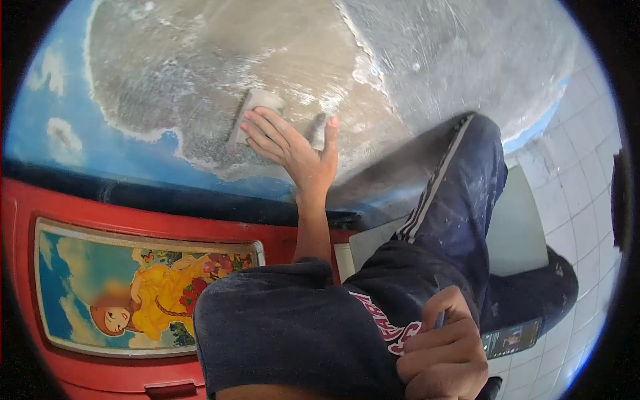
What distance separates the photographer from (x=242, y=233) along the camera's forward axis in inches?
18.51

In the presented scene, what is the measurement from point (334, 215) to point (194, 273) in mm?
589

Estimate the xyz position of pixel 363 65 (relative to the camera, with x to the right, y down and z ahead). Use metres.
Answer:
(0.062, -0.175, 0.216)

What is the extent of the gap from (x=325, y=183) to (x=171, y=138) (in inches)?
10.26

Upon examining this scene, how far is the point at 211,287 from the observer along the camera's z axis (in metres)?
0.197

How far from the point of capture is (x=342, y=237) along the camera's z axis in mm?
772

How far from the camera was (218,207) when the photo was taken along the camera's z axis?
0.526 meters

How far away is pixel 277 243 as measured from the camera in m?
0.488

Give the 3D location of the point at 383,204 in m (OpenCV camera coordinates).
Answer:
(0.309, 0.014, 0.893)

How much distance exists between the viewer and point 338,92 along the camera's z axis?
258 millimetres

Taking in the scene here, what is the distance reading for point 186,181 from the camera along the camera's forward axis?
0.380 metres

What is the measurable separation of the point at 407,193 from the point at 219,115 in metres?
0.802

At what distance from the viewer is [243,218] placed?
57.7 centimetres

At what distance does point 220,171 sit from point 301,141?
0.645 feet

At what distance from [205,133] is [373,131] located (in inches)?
11.85

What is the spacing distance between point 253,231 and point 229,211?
0.391 feet

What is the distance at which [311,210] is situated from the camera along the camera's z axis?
34.4 centimetres

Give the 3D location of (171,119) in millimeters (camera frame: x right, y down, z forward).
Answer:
(-203, -116, 220)
